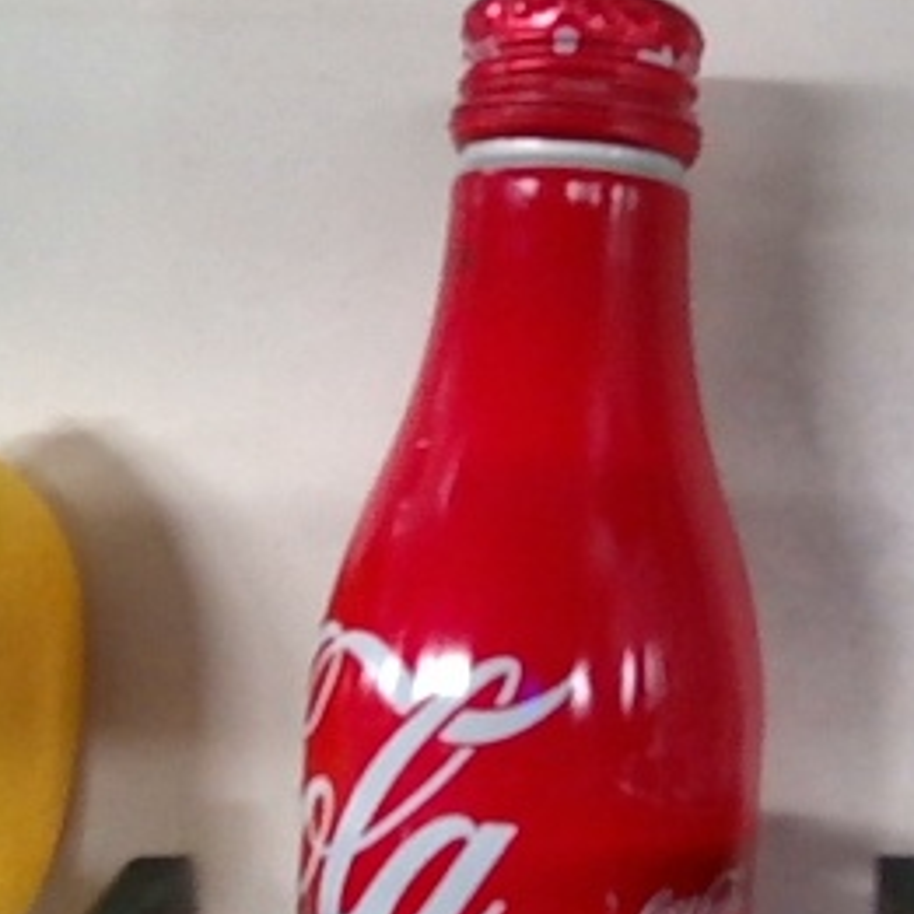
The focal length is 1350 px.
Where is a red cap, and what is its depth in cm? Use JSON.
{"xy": [569, 57], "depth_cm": 15.4}
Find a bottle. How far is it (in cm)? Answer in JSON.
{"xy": [530, 782], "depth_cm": 13.9}
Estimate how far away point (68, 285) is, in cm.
21.5
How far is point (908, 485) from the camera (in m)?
0.18
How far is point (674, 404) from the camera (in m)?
0.16
